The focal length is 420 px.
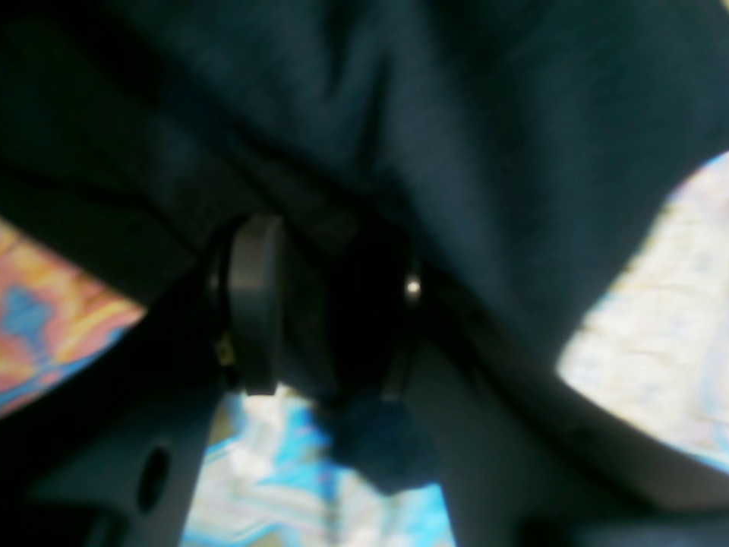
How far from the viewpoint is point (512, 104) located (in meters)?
0.13

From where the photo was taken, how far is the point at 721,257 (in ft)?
0.61

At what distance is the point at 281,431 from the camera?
0.462 feet

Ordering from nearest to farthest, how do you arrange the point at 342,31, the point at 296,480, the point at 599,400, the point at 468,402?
the point at 468,402, the point at 342,31, the point at 296,480, the point at 599,400

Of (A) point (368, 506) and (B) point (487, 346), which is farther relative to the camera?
(A) point (368, 506)

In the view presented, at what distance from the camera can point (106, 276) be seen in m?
0.12

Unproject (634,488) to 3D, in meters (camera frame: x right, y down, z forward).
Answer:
(0.028, 0.023, 0.047)

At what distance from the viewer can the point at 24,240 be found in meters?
0.12

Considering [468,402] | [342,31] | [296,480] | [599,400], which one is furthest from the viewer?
[599,400]

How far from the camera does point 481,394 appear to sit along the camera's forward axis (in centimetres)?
6.8

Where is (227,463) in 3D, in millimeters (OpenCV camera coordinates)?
(-46, 64, 136)

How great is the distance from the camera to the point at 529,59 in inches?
5.10

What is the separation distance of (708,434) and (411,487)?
12.8 cm

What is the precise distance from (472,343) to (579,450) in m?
0.02

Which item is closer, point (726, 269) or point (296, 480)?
point (296, 480)

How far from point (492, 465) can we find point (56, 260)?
0.443 ft

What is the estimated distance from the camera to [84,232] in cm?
12.3

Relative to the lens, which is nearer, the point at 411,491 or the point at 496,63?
the point at 496,63

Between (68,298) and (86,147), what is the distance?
4.8 centimetres

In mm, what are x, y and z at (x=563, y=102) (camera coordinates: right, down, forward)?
(58, -51, 131)

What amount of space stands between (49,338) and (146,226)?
0.157ft

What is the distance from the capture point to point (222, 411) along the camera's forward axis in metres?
0.14

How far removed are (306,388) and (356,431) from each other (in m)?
0.02
